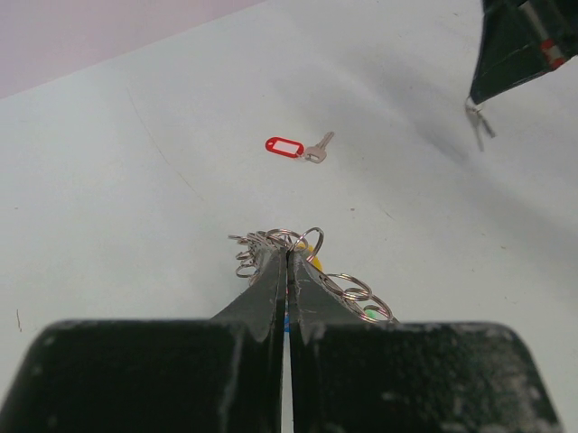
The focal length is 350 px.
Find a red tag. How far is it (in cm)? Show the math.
Position in the image: (277, 144)
Edges: (266, 142), (302, 152)
Apparent size = √((302 − 266)² + (152 − 142)²) = 37 px
Real size ≈ 4.7 cm
Distance = focal length × real size / apparent size = 350 × 4.7 / 37 = 44.5 cm
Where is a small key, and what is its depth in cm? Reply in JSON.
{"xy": [313, 153], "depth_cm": 41.2}
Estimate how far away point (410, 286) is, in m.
0.314
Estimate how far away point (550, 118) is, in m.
0.413
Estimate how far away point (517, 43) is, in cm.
26.6
